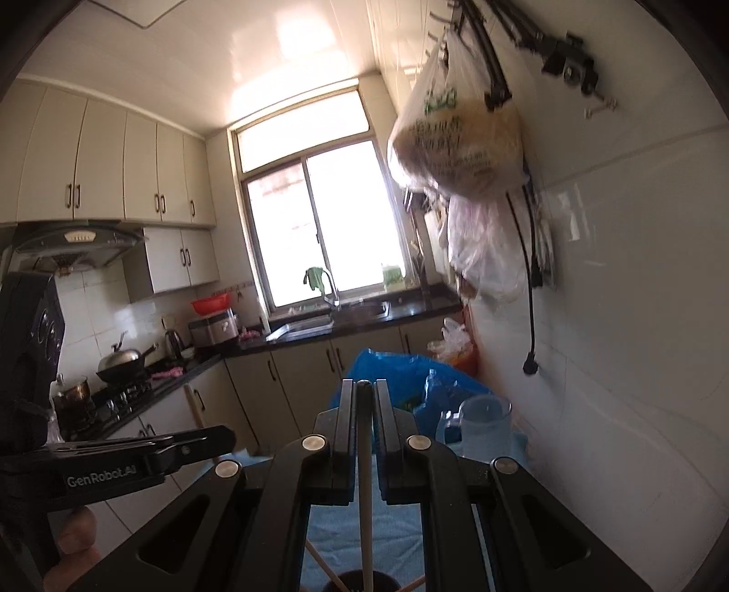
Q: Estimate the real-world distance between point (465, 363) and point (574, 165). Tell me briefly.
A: About 1.001 meters.
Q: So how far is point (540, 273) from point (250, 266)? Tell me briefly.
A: It comes to 1.991 meters.
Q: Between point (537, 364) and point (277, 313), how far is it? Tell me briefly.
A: Best guess: 1.941 meters.
